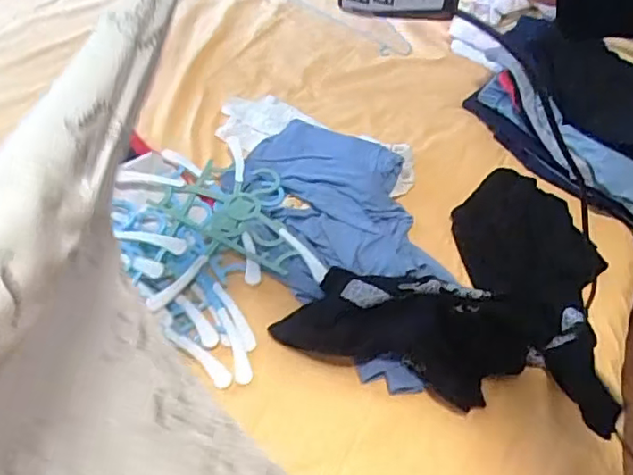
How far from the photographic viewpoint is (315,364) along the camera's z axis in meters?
0.777

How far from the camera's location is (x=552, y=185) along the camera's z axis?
3.229 ft

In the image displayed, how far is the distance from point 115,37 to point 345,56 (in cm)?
100.4

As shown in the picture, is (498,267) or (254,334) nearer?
(254,334)

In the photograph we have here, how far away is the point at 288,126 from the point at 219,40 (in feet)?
1.154

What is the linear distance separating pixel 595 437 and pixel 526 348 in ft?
0.436

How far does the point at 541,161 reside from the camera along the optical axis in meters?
1.043

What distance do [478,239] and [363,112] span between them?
0.336m

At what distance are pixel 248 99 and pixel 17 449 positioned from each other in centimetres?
88.4

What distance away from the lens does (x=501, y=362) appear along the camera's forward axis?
0.777m

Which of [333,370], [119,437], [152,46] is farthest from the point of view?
[333,370]

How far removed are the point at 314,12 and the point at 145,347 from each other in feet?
3.617

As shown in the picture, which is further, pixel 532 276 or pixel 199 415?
pixel 532 276

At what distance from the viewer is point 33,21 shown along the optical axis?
1.199 metres

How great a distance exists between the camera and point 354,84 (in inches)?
45.78

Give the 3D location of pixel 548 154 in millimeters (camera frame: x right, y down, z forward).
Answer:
(431, -155, 1060)

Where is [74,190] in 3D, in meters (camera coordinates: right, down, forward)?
(-0.112, -0.022, 0.278)

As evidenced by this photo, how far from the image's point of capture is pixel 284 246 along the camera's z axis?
2.830ft

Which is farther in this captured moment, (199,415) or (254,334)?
(254,334)

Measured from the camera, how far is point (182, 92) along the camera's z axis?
1123 millimetres

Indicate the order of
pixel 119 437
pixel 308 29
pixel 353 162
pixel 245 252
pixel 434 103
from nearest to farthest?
pixel 119 437 < pixel 245 252 < pixel 353 162 < pixel 434 103 < pixel 308 29

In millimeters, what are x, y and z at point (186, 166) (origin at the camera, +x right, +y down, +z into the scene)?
(-210, -116, 958)

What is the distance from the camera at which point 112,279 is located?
1.202ft
